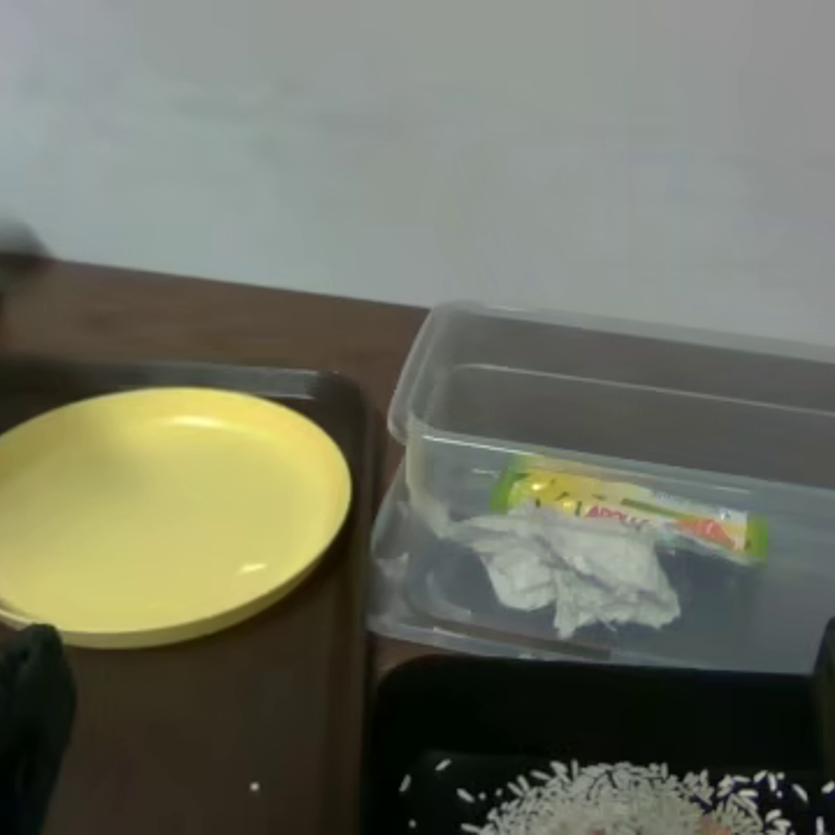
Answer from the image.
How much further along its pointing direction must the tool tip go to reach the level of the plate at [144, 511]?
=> Measured along the approach axis, the fingertips are short of the plate by 24.3 centimetres.
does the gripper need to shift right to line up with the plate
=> nope
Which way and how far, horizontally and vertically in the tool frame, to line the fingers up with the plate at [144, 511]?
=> To line the gripper up with the plate at [144, 511] in its own frame, it should move 14.0 centimetres to the left and 12.5 centimetres down.
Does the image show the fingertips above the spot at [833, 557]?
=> Nope.
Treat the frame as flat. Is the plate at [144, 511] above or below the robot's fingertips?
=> In the frame, the plate at [144, 511] is above the robot's fingertips.
